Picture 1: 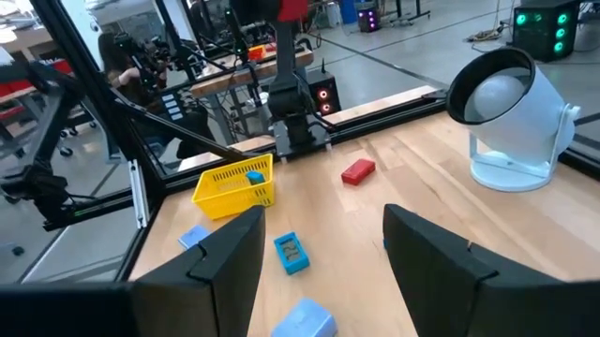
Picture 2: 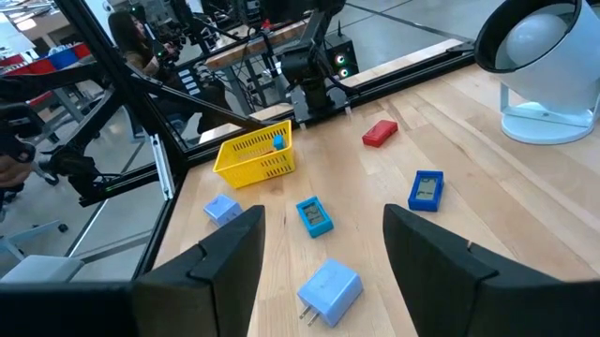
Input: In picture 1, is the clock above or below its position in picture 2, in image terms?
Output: below
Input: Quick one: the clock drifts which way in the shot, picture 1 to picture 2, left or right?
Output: right
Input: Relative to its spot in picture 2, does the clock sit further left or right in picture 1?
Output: left
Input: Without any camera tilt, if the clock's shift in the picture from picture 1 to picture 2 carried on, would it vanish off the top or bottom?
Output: top
